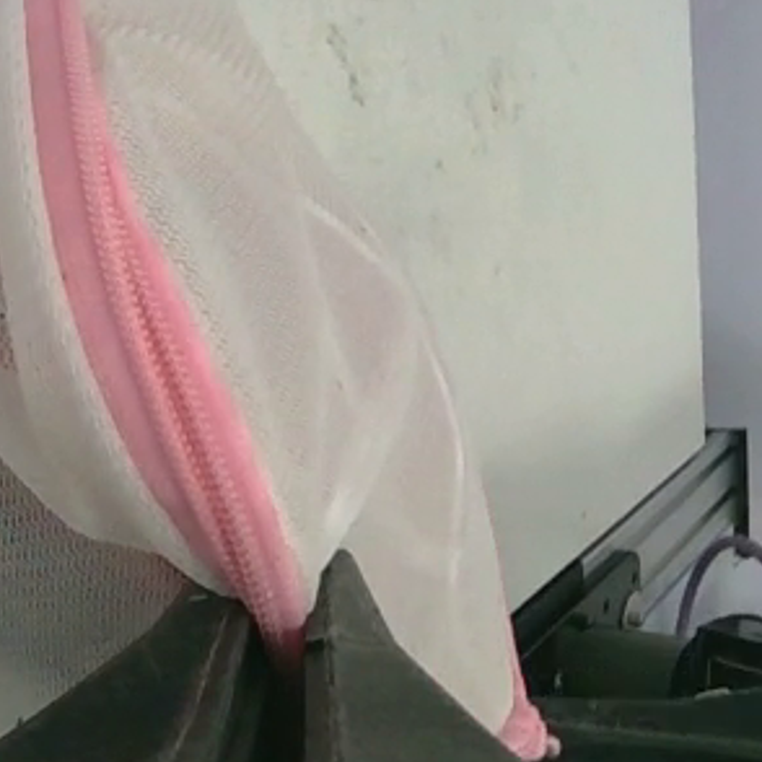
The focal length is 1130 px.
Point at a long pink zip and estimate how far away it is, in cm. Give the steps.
Pixel: (130, 322)
Edges: (77, 322), (180, 288)
Apparent size = √((180 - 77)² + (322 - 288)²) = 108 px
Physical size ≈ 1.2 cm
Distance from the camera = focal length · physical size / apparent size = 1130 · 1.2 / 108 = 12.6 cm
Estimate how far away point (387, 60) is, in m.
0.39
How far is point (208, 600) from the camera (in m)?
0.12
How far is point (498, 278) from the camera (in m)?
0.47
